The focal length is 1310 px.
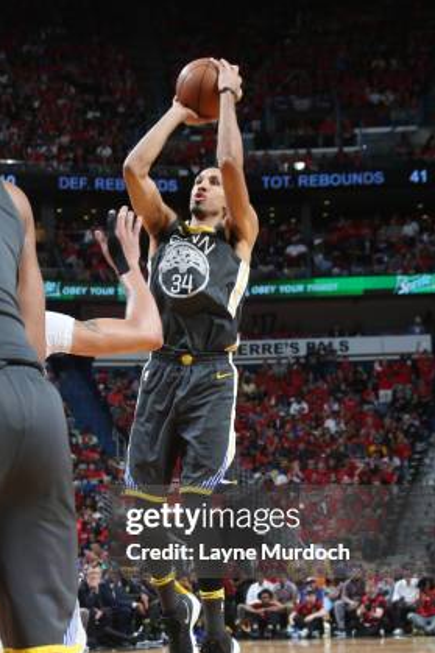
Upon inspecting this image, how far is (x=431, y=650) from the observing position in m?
18.2

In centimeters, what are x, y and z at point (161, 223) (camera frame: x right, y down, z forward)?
(-32, -58, 741)

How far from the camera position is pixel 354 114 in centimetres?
3868

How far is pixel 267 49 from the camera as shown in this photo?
40.5 m

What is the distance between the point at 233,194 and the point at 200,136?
3100 centimetres

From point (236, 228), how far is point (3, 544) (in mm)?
4248

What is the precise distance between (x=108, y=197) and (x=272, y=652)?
802 inches

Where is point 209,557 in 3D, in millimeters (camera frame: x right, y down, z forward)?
(-43, 1287, 7266)

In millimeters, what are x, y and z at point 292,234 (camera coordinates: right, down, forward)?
(2184, -2684, 38444)

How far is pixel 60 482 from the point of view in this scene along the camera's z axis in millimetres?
3382

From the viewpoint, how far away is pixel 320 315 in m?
37.8

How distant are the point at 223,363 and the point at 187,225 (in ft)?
2.79

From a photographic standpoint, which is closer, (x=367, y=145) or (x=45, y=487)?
(x=45, y=487)

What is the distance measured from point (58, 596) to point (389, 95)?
36.7m

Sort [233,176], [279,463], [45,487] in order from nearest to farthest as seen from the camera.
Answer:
[45,487] < [233,176] < [279,463]

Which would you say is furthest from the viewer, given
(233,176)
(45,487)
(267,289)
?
(267,289)

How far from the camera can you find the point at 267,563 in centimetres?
2301

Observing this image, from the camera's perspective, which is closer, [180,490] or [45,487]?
[45,487]

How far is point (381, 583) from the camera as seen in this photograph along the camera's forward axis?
23101mm

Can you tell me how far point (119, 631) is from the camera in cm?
2040

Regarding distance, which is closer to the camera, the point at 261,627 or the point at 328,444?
the point at 261,627

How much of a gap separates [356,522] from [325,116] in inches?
712

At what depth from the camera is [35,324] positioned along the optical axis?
12.3 feet
